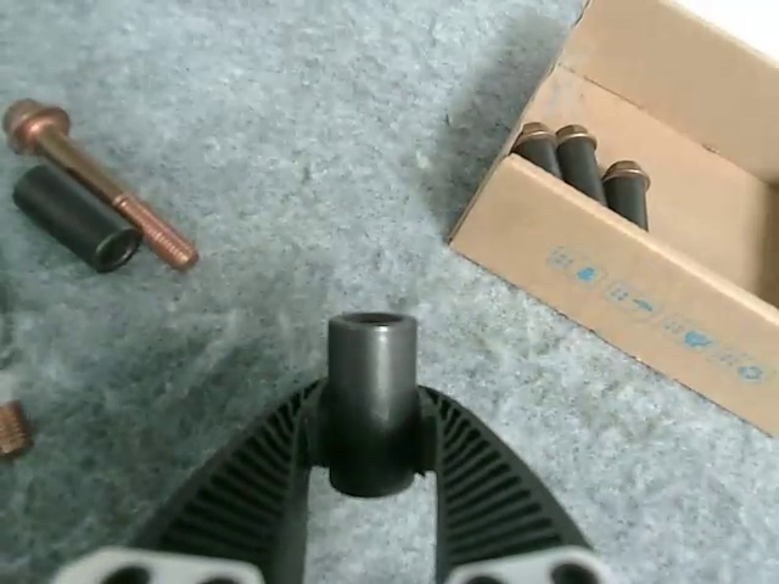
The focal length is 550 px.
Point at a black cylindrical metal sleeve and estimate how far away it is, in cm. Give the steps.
Location: (46, 194)
Endpoints: (58, 240), (93, 195)
Size in the image = √((93 - 58)² + (240 - 195)²) = 57 px
Physical size ≈ 1.6 cm
Depth = focal length × physical size / size in the image = 550 × 1.6 / 57 = 15.4 cm
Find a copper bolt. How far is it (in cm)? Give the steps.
Location: (15, 431)
Endpoints: (16, 400), (16, 454)
Size in the image = 454 - 400 = 54 px
Physical size ≈ 1.5 cm
Depth = focal length × physical size / size in the image = 550 × 1.5 / 54 = 15.3 cm
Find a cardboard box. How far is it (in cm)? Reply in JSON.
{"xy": [672, 96], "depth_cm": 27.7}
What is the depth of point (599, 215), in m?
0.169
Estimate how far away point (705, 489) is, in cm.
19.3
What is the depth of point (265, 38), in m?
0.238
